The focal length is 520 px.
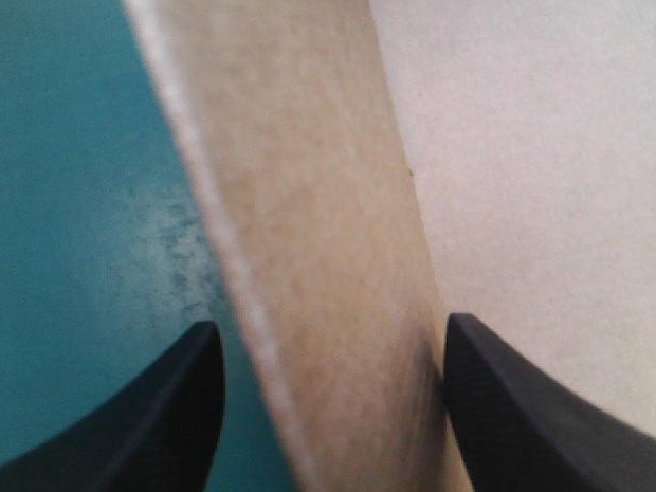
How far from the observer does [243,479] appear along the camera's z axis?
0.189 m

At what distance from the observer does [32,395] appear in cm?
19.3

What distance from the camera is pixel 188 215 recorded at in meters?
0.165

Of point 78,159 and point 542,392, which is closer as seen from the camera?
point 542,392

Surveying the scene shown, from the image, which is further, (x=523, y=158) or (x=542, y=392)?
(x=523, y=158)

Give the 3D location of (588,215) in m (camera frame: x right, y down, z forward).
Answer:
(0.073, -0.009, 0.148)

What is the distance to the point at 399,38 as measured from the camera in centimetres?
14.1

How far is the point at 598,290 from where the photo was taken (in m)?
0.154

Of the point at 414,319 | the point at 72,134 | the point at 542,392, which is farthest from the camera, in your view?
the point at 72,134

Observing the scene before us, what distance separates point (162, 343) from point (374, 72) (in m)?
0.113

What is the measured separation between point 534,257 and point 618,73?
0.177 ft

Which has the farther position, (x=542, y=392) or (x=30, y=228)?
(x=30, y=228)

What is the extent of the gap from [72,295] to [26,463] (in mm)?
121

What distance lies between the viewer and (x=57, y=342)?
0.185m

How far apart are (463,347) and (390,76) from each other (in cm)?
7.9

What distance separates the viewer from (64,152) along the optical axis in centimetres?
16.5

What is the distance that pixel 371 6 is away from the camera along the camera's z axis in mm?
140

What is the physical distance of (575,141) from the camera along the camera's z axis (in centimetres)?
14.3

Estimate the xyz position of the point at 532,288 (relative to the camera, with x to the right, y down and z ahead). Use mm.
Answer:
(60, 12, 156)

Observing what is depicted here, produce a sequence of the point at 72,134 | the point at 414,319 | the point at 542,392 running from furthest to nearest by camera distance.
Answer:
the point at 72,134, the point at 414,319, the point at 542,392

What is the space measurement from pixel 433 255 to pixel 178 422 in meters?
0.092

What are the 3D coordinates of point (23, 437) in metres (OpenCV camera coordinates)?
(-0.112, 0.070, 0.199)

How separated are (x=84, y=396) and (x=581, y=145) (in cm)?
18.1
